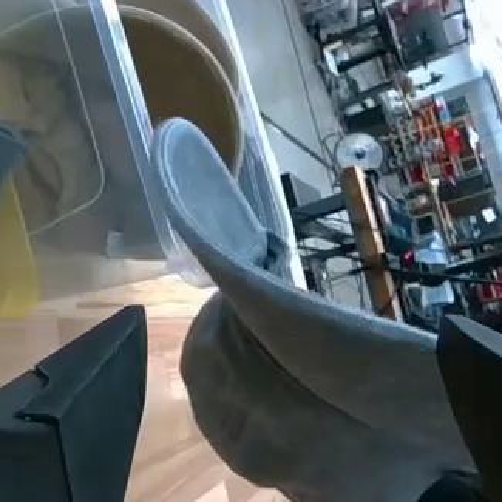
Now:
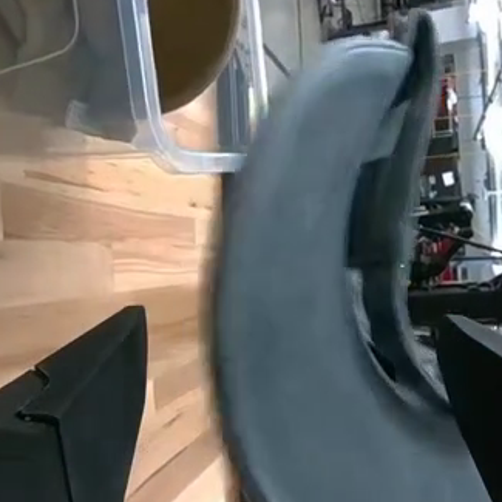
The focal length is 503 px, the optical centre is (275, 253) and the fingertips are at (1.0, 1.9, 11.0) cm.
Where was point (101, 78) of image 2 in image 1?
[129, 207]
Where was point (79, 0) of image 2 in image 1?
[100, 148]
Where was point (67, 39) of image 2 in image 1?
[96, 183]
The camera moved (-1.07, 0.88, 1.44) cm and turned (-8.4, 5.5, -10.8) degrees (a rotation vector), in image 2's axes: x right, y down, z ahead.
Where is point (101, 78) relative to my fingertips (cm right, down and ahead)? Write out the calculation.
Match in image 1: (129, 207)
Lens distortion: small, but the parallax is too slight for a reliable depth
Depth by eye ~ 24.2 cm
Right of the camera ~ -8.5 cm
Down from the camera ~ -8.5 cm
From the fingertips = (right, down, depth) - fingertips = (-8.5, -8.5, 24.2) - (1.0, 1.9, 11.0) = (-9.5, -10.4, 13.2) cm
Is that point where the fingertips would close? no
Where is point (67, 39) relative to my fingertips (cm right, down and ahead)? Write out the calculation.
Match in image 1: (96, 183)
Lens distortion: small, but the parallax is too slight for a reliable depth
Depth by eye ~ 25.1 cm
Right of the camera ~ -10.5 cm
Down from the camera ~ -10.8 cm
From the fingertips = (right, down, depth) - fingertips = (-10.5, -10.8, 25.1) - (1.0, 1.9, 11.0) = (-11.5, -12.7, 14.1) cm
Is that point where the fingertips would close? no
